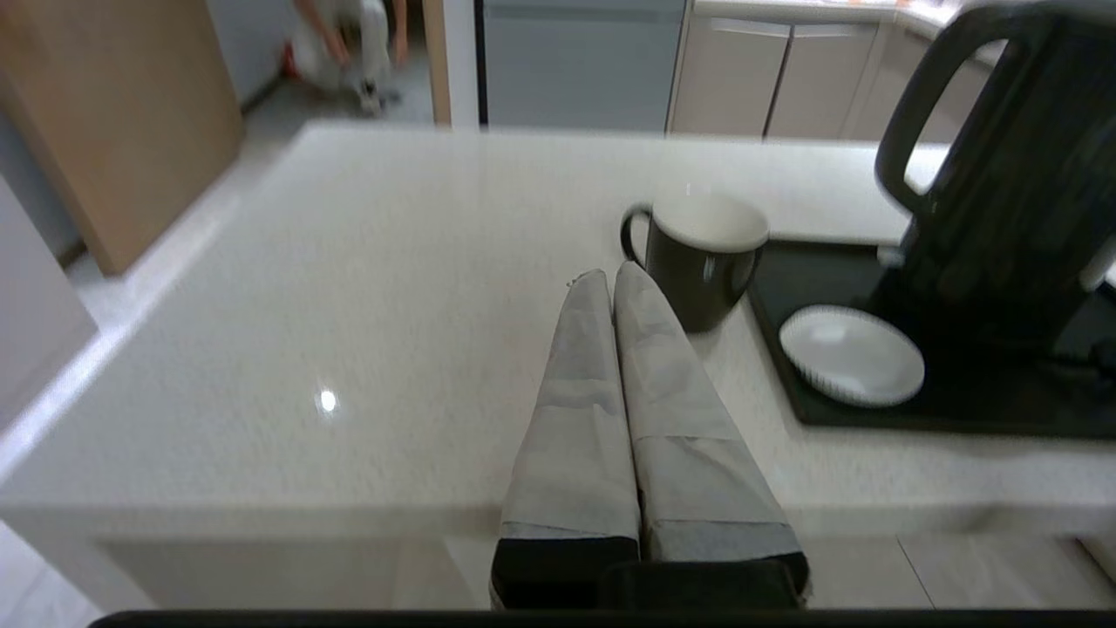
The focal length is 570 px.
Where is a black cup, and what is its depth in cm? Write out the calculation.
Pixel: (700, 258)
Edge pixels: (645, 249), (752, 275)
Span in pixels = sqrt((752 - 645)^2 + (275 - 249)^2) = 110 px
Actual span ≈ 8.3 cm
Distance from the camera = focal length * actual span / span in pixels = 570 * 8.3 / 110 = 43.0 cm
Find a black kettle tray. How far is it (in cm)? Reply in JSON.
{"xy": [819, 279], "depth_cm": 54.0}
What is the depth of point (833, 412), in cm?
40.7
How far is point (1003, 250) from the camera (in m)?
0.420
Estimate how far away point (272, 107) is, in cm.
302.6
